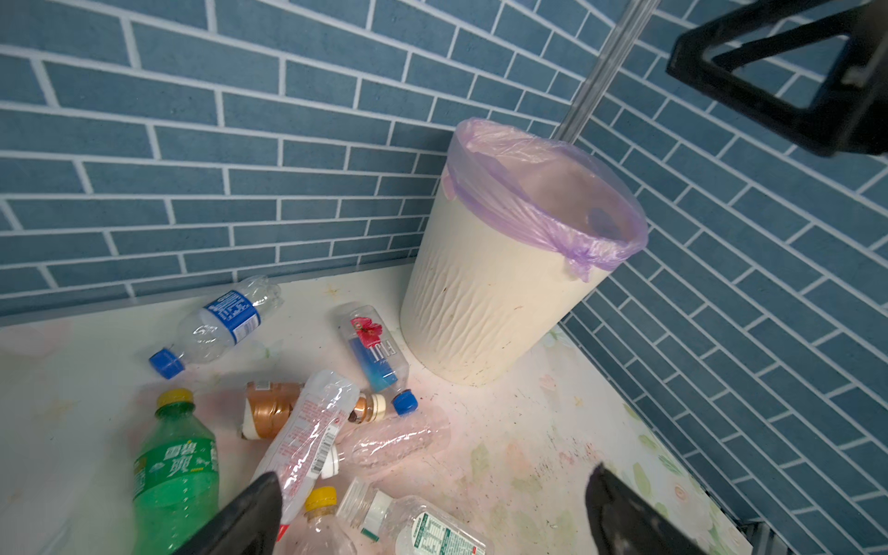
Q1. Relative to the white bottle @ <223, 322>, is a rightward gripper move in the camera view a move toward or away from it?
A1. Away from

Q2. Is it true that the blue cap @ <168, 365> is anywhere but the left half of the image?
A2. No

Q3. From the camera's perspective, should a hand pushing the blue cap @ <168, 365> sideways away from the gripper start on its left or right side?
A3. Right

